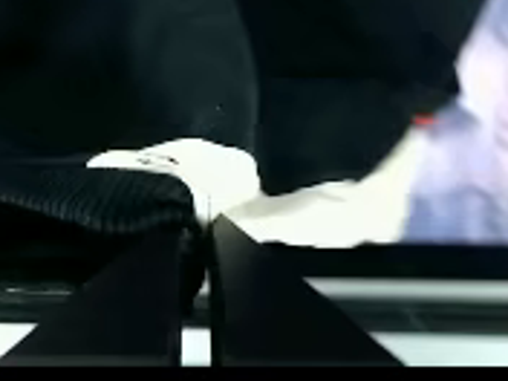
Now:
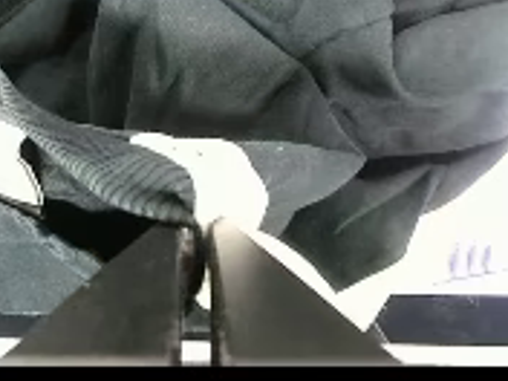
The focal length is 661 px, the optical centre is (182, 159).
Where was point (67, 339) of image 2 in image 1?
on the gripper
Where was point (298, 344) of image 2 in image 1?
on the gripper
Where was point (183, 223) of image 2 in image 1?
moved
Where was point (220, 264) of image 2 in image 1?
moved
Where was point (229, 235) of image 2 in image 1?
moved
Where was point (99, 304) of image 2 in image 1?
on the gripper
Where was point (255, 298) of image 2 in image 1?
on the gripper
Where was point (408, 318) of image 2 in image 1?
[376, 260]
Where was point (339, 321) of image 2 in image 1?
on the gripper
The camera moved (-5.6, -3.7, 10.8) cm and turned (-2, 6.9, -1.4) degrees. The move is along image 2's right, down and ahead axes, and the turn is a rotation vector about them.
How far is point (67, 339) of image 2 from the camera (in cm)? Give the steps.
Same point in image 1: it moves with the camera, so can't triangulate
Depth ≈ 9.9 cm
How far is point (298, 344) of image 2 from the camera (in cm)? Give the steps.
Same point in image 1: it moves with the camera, so can't triangulate
Depth ≈ 9.7 cm
